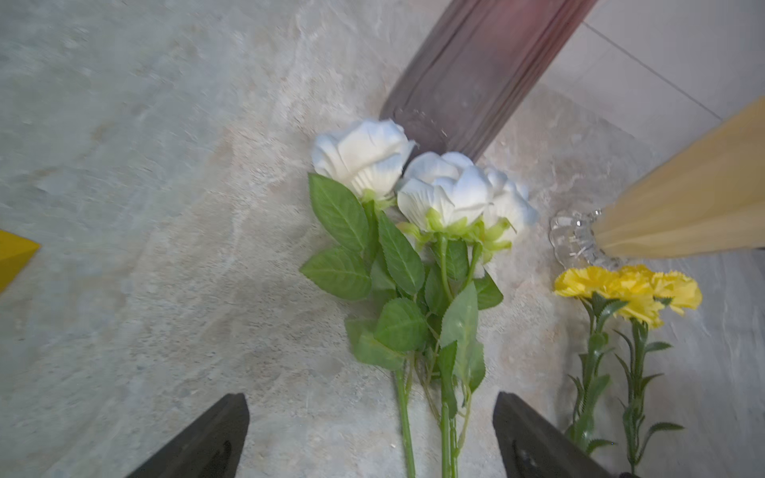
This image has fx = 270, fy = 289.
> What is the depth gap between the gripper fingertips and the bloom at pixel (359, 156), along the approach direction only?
12.9 centimeters.
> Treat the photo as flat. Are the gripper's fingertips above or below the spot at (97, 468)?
Above.
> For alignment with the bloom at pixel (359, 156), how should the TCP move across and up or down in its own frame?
Left 0.9 centimeters, up 5.8 centimeters.
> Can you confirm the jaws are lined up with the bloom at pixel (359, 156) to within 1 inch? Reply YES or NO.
NO.
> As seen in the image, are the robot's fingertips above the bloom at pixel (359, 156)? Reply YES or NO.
NO.
